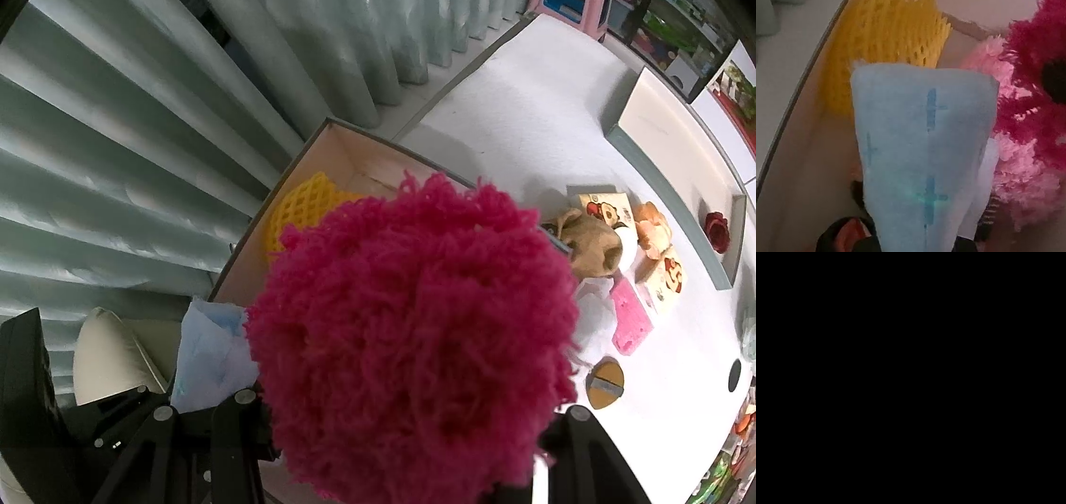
As for the pale blue cloth seen at (924,165) and the open cardboard box seen at (797,117), the farther away is the open cardboard box.
Comparing how far the spot at pixel (934,51) and the spot at pixel (839,63) are from the camera, the farther is the spot at pixel (934,51).
When the spot at pixel (794,147) and the spot at pixel (963,10) are compared by distance to the camera, the closer is the spot at pixel (794,147).
In this photo, of the pink fluffy pompom seen at (1018,175) and the spot at pixel (842,126), the one closer to the camera is the pink fluffy pompom seen at (1018,175).
